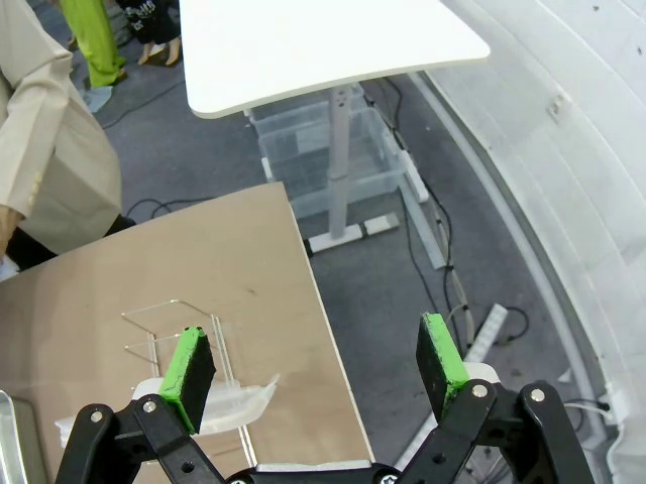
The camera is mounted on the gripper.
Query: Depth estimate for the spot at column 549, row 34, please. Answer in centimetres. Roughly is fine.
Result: approximately 83 centimetres
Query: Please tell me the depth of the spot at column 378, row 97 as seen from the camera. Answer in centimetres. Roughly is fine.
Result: approximately 169 centimetres
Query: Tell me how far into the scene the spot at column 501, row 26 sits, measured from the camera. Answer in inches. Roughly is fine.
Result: approximately 39 inches
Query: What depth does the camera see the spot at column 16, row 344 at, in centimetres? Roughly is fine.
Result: approximately 39 centimetres
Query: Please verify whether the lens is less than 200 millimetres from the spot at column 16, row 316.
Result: nope
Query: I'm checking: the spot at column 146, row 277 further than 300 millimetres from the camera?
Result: yep
